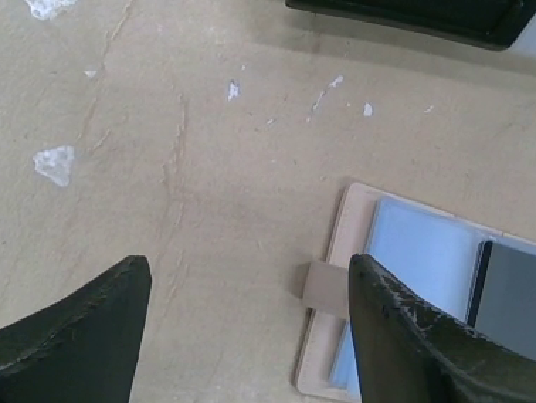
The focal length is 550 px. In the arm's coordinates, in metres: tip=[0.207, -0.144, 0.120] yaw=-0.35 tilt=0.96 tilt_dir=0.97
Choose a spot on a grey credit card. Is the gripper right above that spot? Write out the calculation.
Grey credit card: pixel (519, 298)
Spot straight below the gripper: (178, 249)
Offset right in the picture ≈ 0.181 m
Offset up in the picture ≈ -0.029 m
Picture right, in the arm's axes = (cos(yaw), sin(yaw)) = (cos(-0.35), sin(-0.35)) = (0.939, -0.343)
Picture up, in the arm's axes = (-sin(yaw), cos(yaw)) = (0.343, 0.939)
Move = offset right × picture right + offset up × picture up = 0.181 × (0.939, -0.343) + (-0.029) × (0.343, 0.939) = (0.160, -0.089) m
Target = tip + move = (0.207, -0.144) + (0.160, -0.089) = (0.367, -0.233) m
Distance to move = √(0.160² + (-0.089)²) = 0.183 m
Lined up (within 0.02 m)? 0.183 ≥ 0.02, so no
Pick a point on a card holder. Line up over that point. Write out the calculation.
Card holder: pixel (420, 241)
Spot straight below the gripper: (178, 249)
Offset right in the picture ≈ 0.120 m
Offset up in the picture ≈ 0.002 m
Picture right, in the arm's axes = (cos(yaw), sin(yaw)) = (cos(-0.35), sin(-0.35)) = (0.939, -0.343)
Picture up, in the arm's axes = (-sin(yaw), cos(yaw)) = (0.343, 0.939)
Move = offset right × picture right + offset up × picture up = 0.120 × (0.939, -0.343) + 0.002 × (0.343, 0.939) = (0.113, -0.039) m
Target = tip + move = (0.207, -0.144) + (0.113, -0.039) = (0.320, -0.183) m
Distance to move = √(0.113² + (-0.039)²) = 0.120 m
Lined up to begin with (within 0.02 m)? 0.120 ≥ 0.02, so no
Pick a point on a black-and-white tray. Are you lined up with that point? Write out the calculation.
Black-and-white tray: pixel (484, 14)
Spot straight below the gripper: (178, 249)
Offset right in the picture ≈ 0.137 m
Offset up in the picture ≈ 0.111 m
Picture right, in the arm's axes = (cos(yaw), sin(yaw)) = (cos(-0.35), sin(-0.35)) = (0.939, -0.343)
Picture up, in the arm's axes = (-sin(yaw), cos(yaw)) = (0.343, 0.939)
Move = offset right × picture right + offset up × picture up = 0.137 × (0.939, -0.343) + 0.111 × (0.343, 0.939) = (0.167, 0.057) m
Target = tip + move = (0.207, -0.144) + (0.167, 0.057) = (0.374, -0.087) m
Distance to move = √(0.167² + 0.057²) = 0.176 m
Lined up (within 0.02 m)? 0.176 ≥ 0.02, so no
